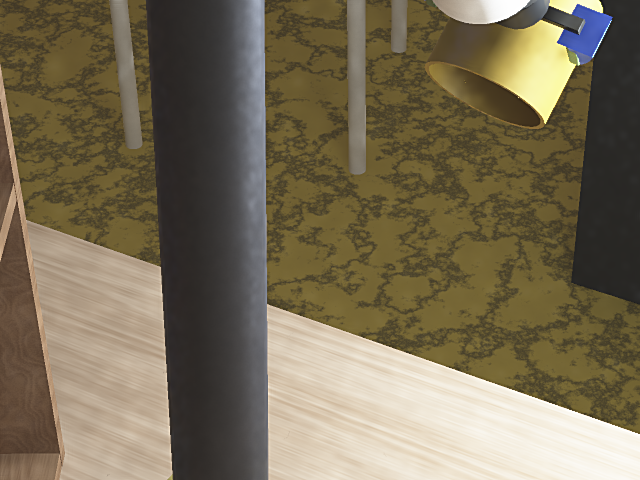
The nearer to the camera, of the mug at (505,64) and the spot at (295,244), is the mug at (505,64).
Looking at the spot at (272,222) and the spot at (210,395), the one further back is the spot at (272,222).
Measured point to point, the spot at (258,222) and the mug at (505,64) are 29 cm apart.
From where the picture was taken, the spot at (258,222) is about 77 cm away.
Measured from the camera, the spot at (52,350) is 133 cm away.
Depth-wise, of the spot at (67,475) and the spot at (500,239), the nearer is the spot at (67,475).
